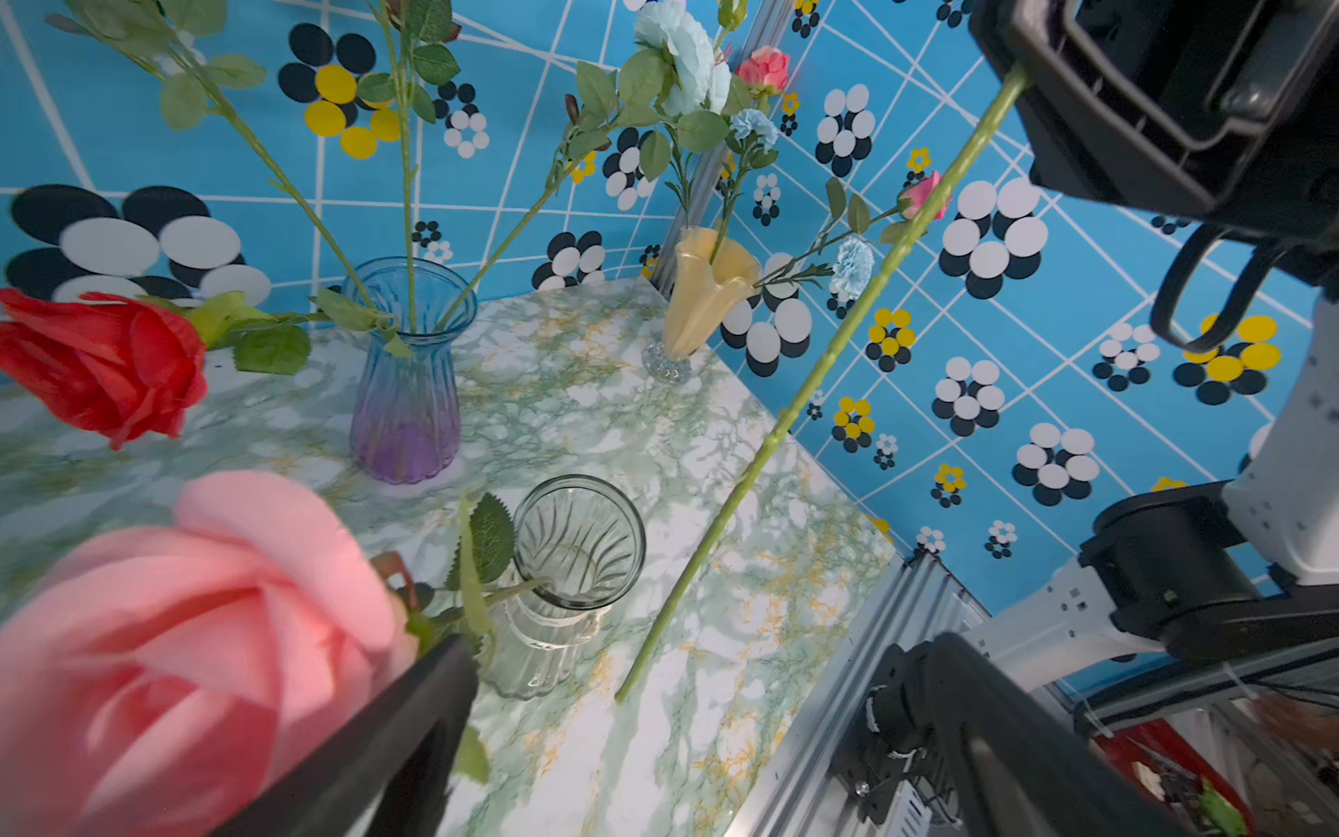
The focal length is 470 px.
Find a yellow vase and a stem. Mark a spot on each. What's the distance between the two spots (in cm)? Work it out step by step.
Yellow vase: pixel (713, 289), depth ≈ 66.3 cm
Stem: pixel (1015, 82), depth ≈ 12.0 cm
Offset in the image plane ≈ 8.2 cm
Depth offset = 66.3 - 12.0 = 54.3 cm
Straight-line distance = √(offset in the image plane² + depth offset²) = √(8.2² + 54.3²) = 54.9 cm
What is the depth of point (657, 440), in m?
0.738
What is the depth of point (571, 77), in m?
0.612
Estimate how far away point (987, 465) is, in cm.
73.6
